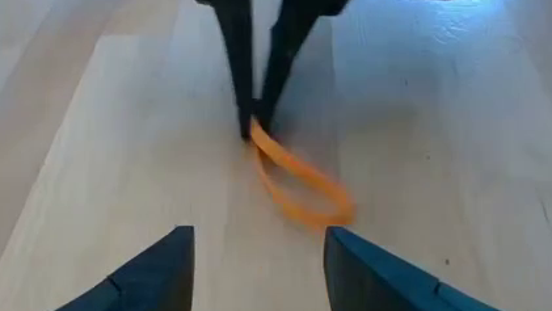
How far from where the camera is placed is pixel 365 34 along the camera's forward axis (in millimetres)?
234

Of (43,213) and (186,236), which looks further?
(43,213)

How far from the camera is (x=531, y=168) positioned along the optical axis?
0.176 metres

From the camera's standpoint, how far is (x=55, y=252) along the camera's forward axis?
15.9 cm

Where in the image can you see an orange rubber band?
(300, 188)

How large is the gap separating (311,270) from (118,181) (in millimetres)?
91

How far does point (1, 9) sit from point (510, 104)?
310mm

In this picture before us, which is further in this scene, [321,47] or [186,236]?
[321,47]

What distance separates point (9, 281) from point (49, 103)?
10.0 centimetres

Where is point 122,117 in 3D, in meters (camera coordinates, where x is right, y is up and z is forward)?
(-0.076, 0.019, 0.204)

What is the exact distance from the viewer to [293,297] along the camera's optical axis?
146 millimetres

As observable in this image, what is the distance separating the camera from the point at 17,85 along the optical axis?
22.3cm

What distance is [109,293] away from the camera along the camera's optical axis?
65 mm

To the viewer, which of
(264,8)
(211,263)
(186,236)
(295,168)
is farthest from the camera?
(264,8)

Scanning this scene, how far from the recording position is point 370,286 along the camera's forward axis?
0.268 ft

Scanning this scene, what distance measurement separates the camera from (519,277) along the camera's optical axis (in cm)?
14.8

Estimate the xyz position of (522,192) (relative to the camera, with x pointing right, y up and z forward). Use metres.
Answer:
(0.091, -0.014, 0.170)

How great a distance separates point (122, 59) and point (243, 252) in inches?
5.46
